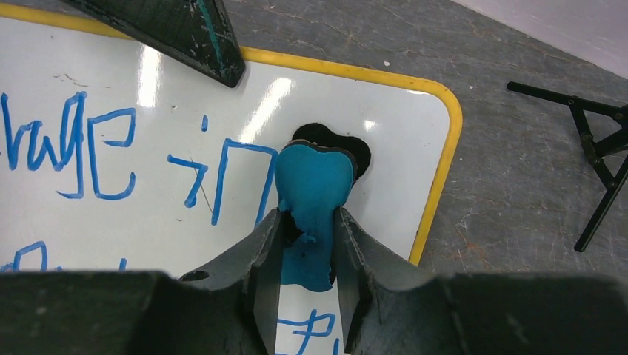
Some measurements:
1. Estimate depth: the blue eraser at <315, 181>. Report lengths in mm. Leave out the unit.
137
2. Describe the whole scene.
A white board with a yellow border lies on a dark grey surface, with blue handwriting across it. A dark gripper at the bottom of the view is holding a teal object over the board. A black block-like object rests at the board's top edge, and a black jointed frame is at the right.
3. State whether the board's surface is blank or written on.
Written on.
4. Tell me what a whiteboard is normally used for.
It is used for writing or drawing with markers that can be wiped off.
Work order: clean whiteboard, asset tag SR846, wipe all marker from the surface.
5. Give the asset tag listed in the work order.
The asset tag listed is SR846.
